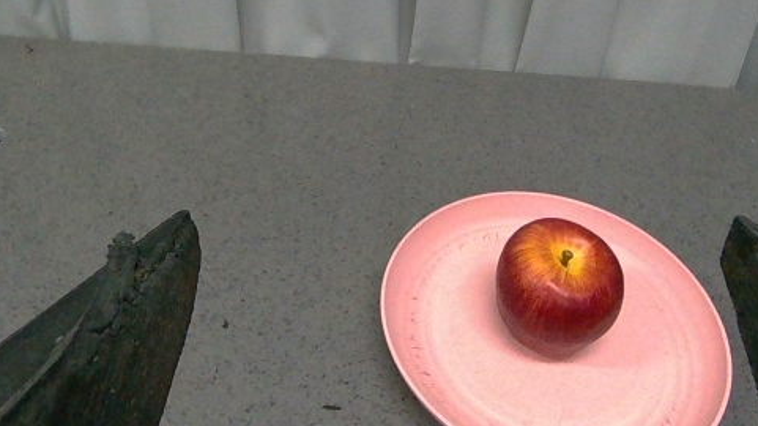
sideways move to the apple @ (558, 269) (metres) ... 0.088 right
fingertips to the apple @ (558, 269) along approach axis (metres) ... 0.207
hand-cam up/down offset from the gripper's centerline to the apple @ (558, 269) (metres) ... 0.203 down
